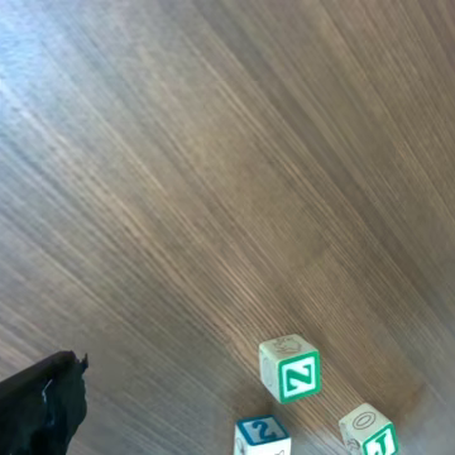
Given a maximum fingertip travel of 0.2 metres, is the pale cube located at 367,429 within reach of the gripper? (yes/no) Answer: No.
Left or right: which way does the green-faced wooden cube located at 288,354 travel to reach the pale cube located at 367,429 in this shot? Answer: Right.
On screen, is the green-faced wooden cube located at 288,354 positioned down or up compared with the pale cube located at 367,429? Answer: Up.
